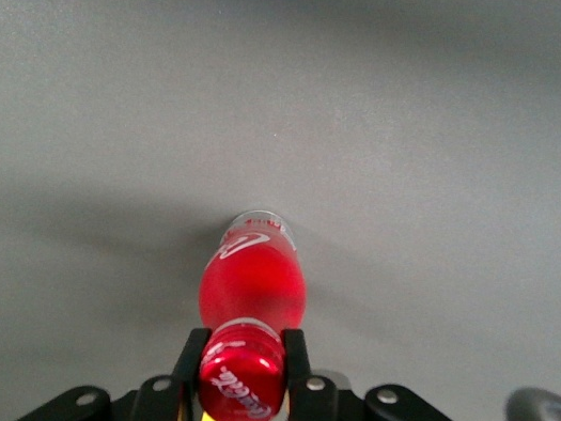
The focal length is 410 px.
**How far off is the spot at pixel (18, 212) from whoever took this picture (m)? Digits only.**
0.275

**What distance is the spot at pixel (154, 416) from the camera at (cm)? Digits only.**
9.4

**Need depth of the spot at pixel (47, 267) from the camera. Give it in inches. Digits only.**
11.1

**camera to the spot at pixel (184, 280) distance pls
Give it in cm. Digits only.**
29.0

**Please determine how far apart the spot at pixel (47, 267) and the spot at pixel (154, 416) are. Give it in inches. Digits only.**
9.1

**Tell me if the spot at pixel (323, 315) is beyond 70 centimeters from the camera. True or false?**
false

